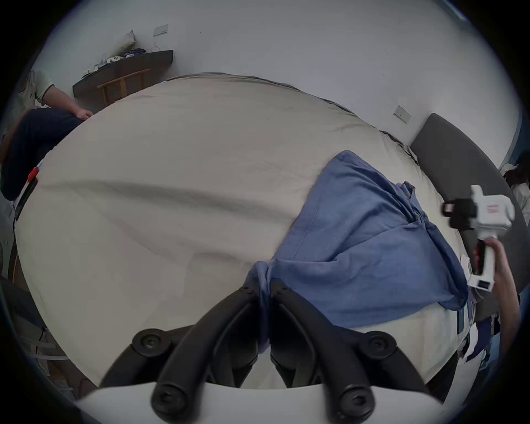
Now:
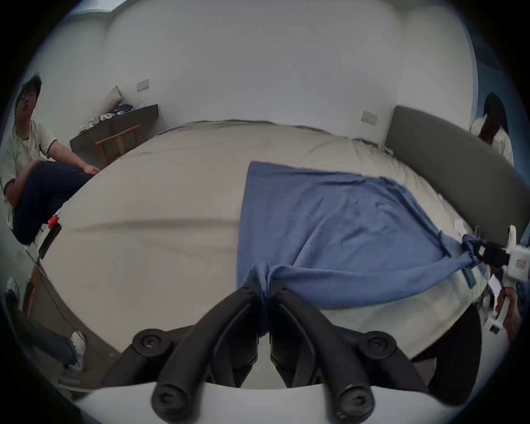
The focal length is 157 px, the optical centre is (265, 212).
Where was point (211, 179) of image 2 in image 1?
[214, 133]
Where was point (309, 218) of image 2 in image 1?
[342, 220]
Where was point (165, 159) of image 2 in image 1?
[163, 105]
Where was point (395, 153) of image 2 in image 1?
[419, 159]
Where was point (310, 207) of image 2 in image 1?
[344, 203]
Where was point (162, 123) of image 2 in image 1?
[175, 70]
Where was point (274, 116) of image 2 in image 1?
[301, 83]
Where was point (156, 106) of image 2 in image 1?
[171, 52]
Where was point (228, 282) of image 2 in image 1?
hidden
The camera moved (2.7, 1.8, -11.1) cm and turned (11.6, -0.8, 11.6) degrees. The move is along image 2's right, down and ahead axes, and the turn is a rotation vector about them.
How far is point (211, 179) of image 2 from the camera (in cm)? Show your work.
Same point in image 1: (214, 133)
Lens distortion: too large to triangulate
Depth ≈ 42.3 cm
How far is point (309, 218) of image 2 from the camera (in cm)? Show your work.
Same point in image 1: (342, 220)
Lens distortion: too large to triangulate
Depth ≈ 30.8 cm
